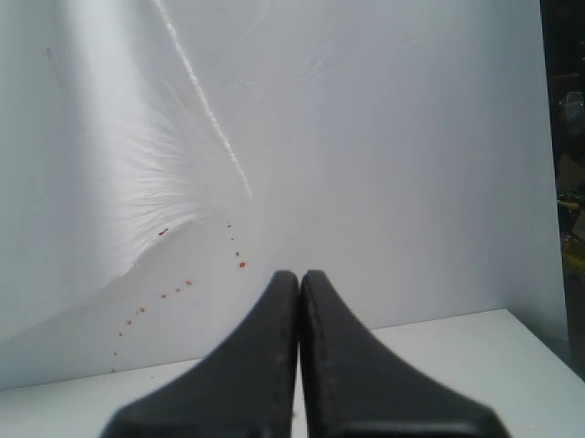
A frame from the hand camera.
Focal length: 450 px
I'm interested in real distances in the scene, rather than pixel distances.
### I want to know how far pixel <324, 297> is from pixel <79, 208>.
Straight line: 574 millimeters.

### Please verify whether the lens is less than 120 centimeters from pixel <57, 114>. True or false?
true

